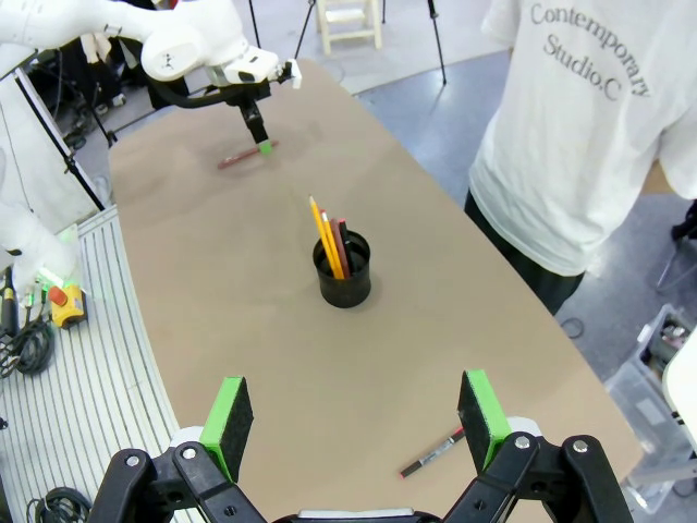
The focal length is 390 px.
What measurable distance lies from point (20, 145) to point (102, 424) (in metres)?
1.540

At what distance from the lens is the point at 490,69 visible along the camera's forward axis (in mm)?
2446

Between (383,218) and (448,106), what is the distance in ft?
6.189

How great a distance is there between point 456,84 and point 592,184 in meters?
2.156

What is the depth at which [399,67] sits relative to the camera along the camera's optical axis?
97.16 inches

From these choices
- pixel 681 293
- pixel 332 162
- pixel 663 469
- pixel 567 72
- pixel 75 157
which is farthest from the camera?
pixel 75 157

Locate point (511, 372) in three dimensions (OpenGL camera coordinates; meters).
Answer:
(0.246, -0.152, -0.553)

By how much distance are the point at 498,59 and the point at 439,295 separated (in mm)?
2681

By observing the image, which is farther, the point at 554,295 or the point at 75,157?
the point at 75,157

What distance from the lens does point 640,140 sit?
0.437m

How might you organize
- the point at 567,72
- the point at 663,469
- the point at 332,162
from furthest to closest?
the point at 663,469, the point at 332,162, the point at 567,72

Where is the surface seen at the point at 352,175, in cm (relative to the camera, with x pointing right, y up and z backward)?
(0.7, 18.7, -75.8)

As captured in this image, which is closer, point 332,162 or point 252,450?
point 252,450

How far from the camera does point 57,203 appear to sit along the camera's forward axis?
1.683 m

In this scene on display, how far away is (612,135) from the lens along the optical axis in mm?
458

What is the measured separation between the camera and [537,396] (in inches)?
20.91

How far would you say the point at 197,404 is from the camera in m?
0.557

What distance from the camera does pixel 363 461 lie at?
507 millimetres

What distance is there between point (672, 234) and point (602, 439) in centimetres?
194.6

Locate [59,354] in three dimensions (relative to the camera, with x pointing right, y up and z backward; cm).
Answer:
(-68.5, -19.6, -74.7)

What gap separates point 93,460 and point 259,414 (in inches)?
17.51

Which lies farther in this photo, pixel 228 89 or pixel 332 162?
pixel 332 162

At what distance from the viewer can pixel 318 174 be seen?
2.507 ft
